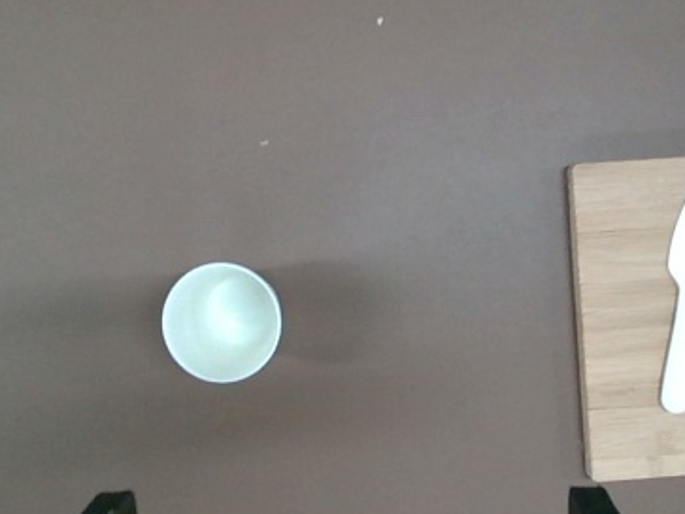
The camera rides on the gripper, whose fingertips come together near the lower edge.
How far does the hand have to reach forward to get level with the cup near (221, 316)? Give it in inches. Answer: Approx. 14.9in.
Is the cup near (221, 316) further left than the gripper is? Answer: yes
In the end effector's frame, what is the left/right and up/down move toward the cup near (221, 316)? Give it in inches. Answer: 4.7in to the left, 1.8in down.
